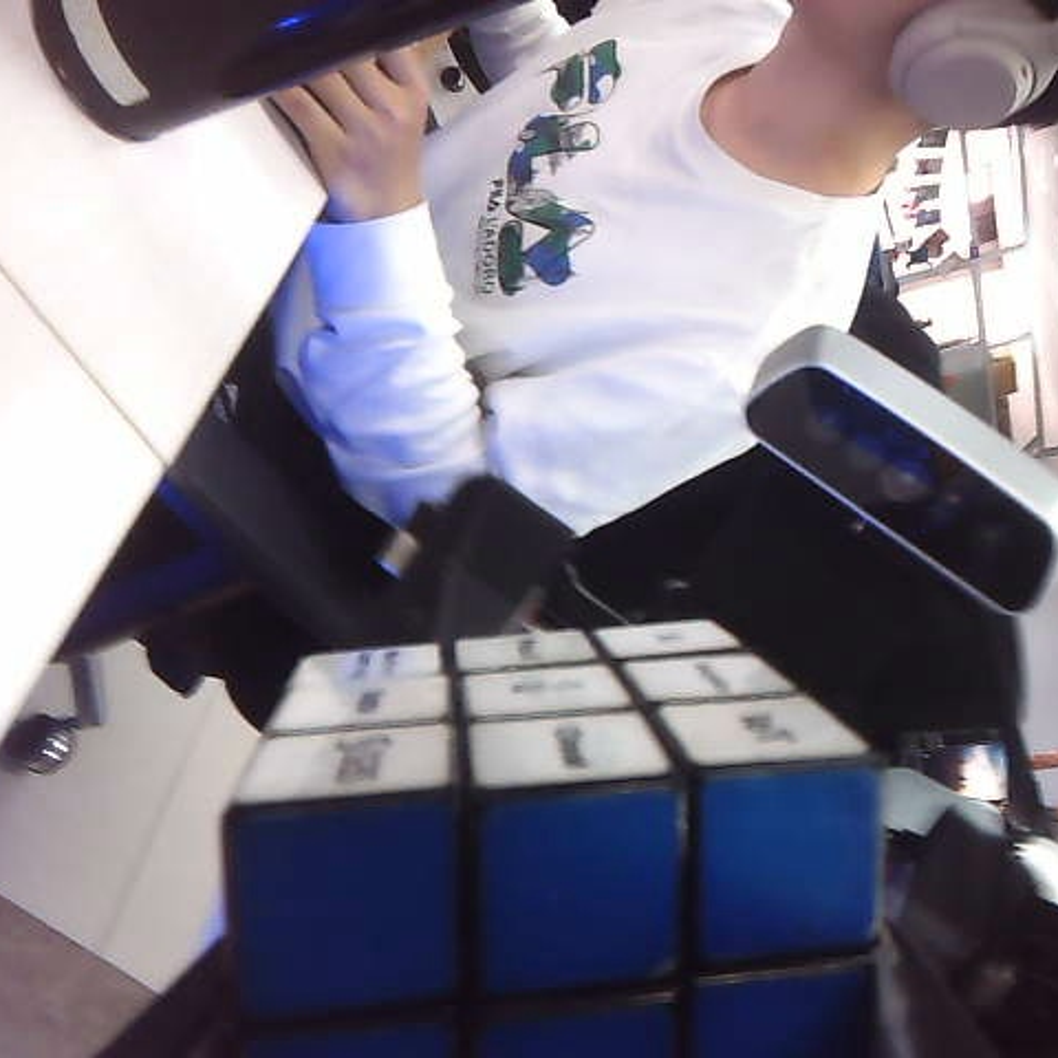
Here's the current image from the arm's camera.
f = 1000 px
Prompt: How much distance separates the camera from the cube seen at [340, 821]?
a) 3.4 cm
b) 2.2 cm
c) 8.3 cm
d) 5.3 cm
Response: c

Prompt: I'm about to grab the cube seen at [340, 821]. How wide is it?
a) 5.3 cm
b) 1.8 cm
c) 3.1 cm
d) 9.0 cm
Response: b

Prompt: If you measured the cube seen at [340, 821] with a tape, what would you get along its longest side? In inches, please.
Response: 1.0 in

